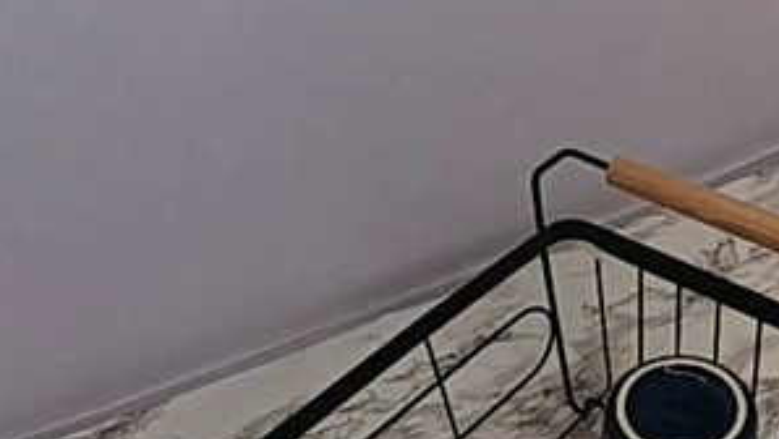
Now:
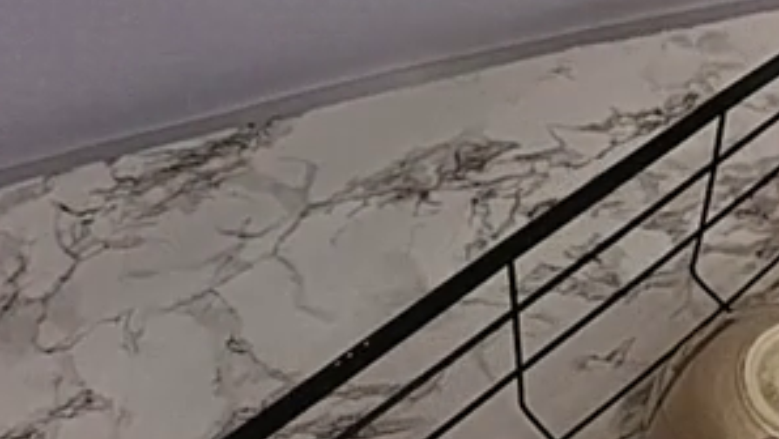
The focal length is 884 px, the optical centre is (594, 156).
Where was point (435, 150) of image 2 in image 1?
[272, 414]
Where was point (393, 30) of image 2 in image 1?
[231, 324]
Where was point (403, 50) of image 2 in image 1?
[245, 340]
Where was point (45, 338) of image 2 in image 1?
out of view
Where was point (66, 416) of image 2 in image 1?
out of view
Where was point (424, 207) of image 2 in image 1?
out of view
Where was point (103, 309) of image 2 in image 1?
out of view
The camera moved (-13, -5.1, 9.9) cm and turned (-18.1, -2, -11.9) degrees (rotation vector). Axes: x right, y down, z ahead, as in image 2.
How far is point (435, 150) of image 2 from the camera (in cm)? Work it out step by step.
Match in image 1: (272, 414)
Lens distortion: too large to triangulate
Estimated depth ~ 52.3 cm
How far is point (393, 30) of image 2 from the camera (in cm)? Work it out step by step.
Match in image 1: (231, 324)
Lens distortion: too large to triangulate
Estimated depth ~ 54.6 cm
